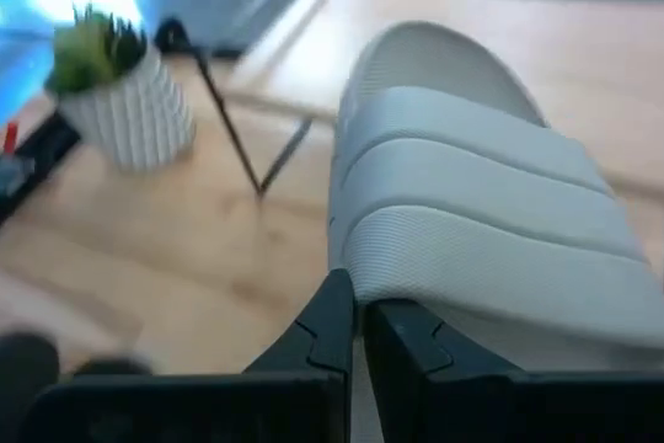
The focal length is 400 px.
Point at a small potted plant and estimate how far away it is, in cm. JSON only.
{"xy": [114, 90], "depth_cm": 43.5}
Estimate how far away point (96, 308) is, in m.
0.430
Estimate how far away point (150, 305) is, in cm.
42.0
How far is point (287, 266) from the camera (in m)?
0.418
